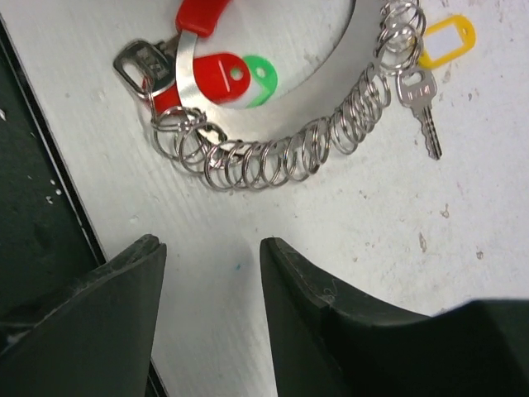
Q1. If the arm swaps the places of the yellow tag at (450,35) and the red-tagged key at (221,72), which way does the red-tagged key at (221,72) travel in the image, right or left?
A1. right

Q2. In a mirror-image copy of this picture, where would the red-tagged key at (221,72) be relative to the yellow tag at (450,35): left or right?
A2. right

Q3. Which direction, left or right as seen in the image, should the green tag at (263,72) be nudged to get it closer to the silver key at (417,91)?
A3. right

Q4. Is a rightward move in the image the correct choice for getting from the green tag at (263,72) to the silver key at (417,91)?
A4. yes

